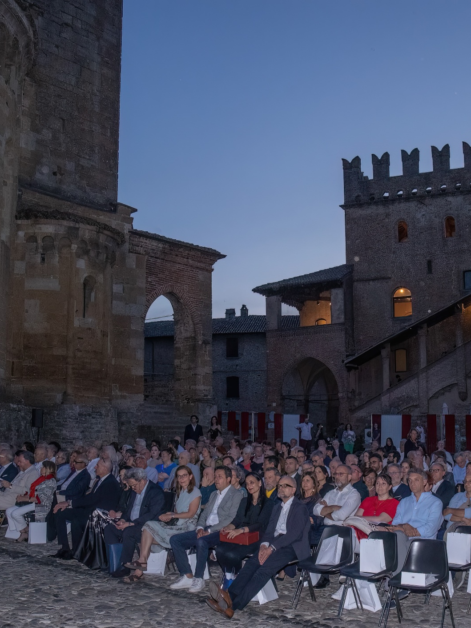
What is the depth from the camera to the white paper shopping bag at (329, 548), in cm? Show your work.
Edges: (334, 535), (334, 565)
True size across the view ~ 28.7 cm
Size in the image = 565 - 535 = 30 px
Focal length ~ 810 px
Distance from the camera = focal length * true size / size in the image = 810 * 28.7 / 30 = 774.9 cm
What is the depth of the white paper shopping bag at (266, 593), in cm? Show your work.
Edges: (271, 579), (253, 601)
True size across the view ~ 29.2 cm
Size in the image = sqrt((271 - 253)**2 + (601 - 579)**2) = 28 px
Distance from the camera = focal length * true size / size in the image = 810 * 29.2 / 28 = 844.7 cm
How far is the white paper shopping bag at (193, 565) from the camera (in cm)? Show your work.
Edges: (188, 553), (206, 579)
True size across the view ~ 35.5 cm
Size in the image = sqrt((206 - 188)**2 + (579 - 553)**2) = 32 px
Distance from the camera = focal length * true size / size in the image = 810 * 35.5 / 32 = 898.6 cm
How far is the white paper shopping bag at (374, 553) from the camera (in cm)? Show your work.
Edges: (372, 538), (372, 573)
True size across the view ~ 32.5 cm
Size in the image = 573 - 538 = 35 px
Distance from the camera = focal length * true size / size in the image = 810 * 32.5 / 35 = 752.1 cm
